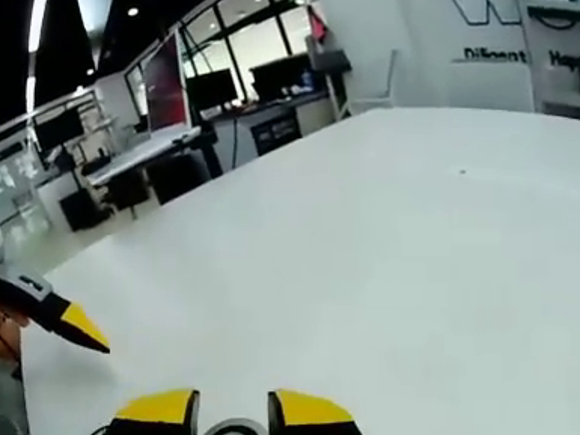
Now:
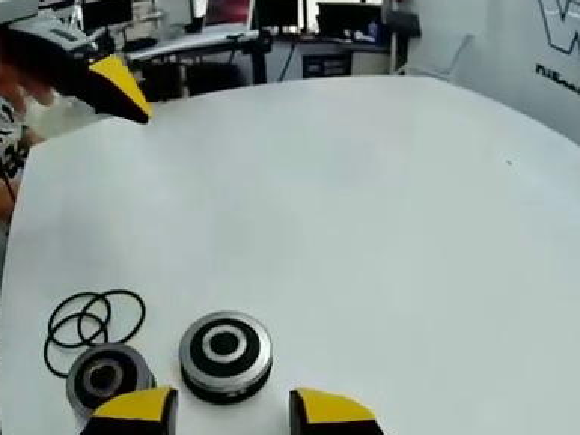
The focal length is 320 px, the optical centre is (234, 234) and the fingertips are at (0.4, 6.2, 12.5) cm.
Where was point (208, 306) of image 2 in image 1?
[215, 410]
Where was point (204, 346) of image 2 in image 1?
out of view
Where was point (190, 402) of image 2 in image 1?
out of view
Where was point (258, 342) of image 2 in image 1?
out of view
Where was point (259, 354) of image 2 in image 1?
out of view
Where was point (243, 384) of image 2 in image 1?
out of view
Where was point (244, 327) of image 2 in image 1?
[247, 431]
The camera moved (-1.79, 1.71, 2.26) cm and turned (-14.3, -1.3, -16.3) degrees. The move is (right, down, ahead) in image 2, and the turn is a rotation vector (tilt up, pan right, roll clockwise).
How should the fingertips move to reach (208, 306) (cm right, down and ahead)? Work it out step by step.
Same point in image 1: (215, 410)
Lens distortion: too large to triangulate
Depth by eye ≈ 17.8 cm
Right of the camera = (x - centre x) × depth / focal length = (208 - 234) × 17.8 / 320 = -1.4 cm
Down from the camera = (y - centre y) × depth / focal length = (306 - 234) × 17.8 / 320 = 4.0 cm
From the fingertips = (right, down, depth) - fingertips = (-1.4, 4.0, 17.8) - (0.4, 6.2, 12.5) = (-1.8, -2.2, 5.3) cm
Would closing now pinch that exact spot? no
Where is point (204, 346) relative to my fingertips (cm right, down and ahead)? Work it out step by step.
Same point in image 1: out of view, so can't triangulate
Depth by eye ≈ 13.5 cm
Right of the camera ≈ -1.3 cm
Down from the camera ≈ 5.0 cm
From the fingertips = (right, down, depth) - fingertips = (-1.3, 5.0, 13.5) - (0.4, 6.2, 12.5) = (-1.7, -1.2, 1.0) cm
Would closing now pinch that exact spot? maybe
